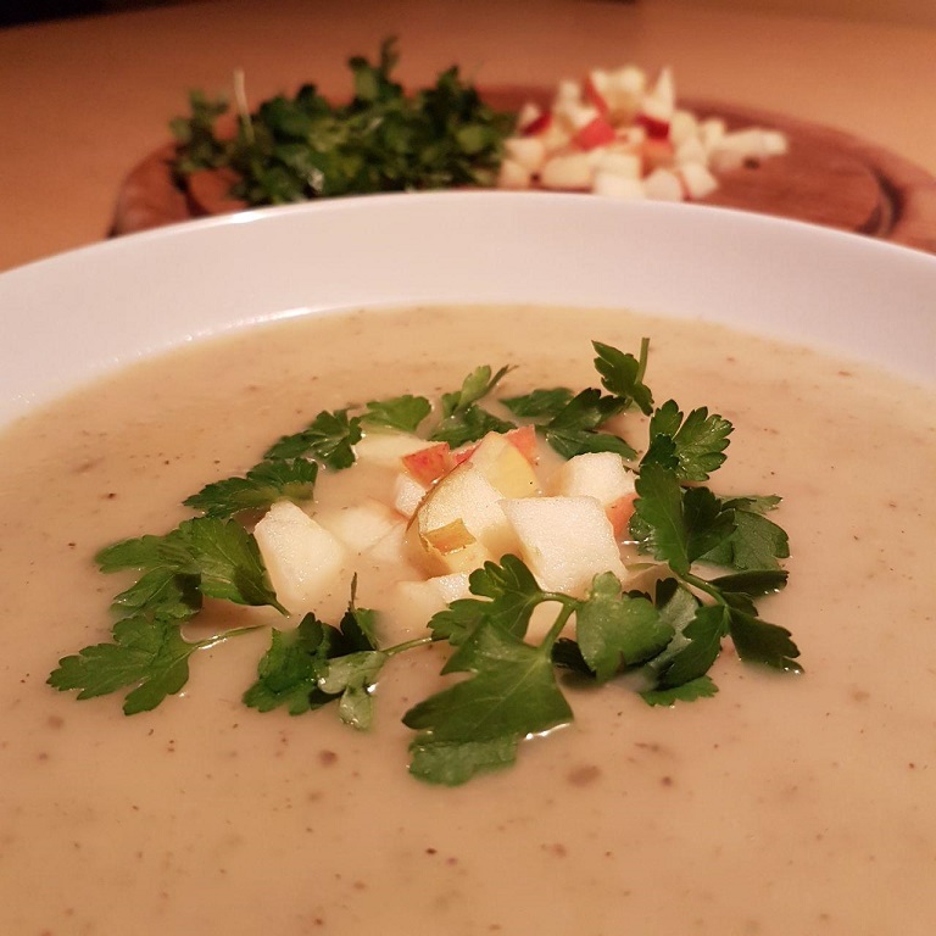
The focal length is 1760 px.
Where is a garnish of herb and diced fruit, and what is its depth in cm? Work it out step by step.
Pixel: (482, 553)
Opposite edges: (55, 669), (780, 529)
Size in pixels = sqrt((780 - 55)**2 + (669 - 529)**2) = 738 px
Actual size ~ 9.8 cm
Depth = focal length * actual size / size in pixels = 1760 * 9.8 / 738 = 23.4 cm
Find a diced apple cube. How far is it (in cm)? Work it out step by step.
Pixel: (564, 541)
Opposite edges: (503, 501), (622, 577)
Size in pixels = sqrt((622 - 503)**2 + (577 - 501)**2) = 141 px
Actual size ~ 1.8 cm
Depth = focal length * actual size / size in pixels = 1760 * 1.8 / 141 = 22.5 cm
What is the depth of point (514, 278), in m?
0.325
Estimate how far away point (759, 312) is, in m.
0.308
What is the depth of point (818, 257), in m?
0.300
